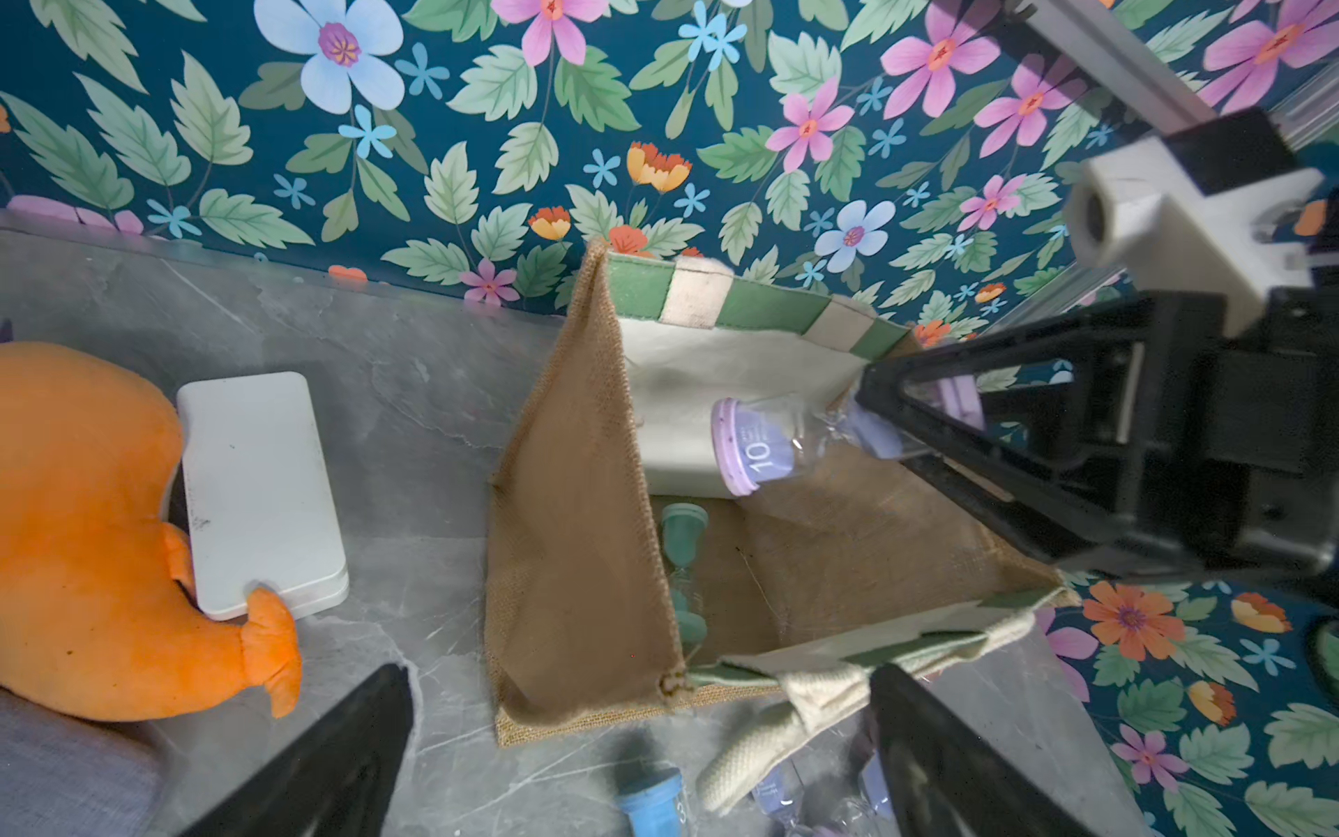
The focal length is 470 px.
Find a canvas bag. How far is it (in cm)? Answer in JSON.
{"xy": [848, 573], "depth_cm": 36.9}
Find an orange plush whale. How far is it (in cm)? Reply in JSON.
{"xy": [109, 646], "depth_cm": 21.4}
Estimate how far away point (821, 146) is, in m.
0.44
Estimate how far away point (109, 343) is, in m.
0.33
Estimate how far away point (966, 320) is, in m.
0.69
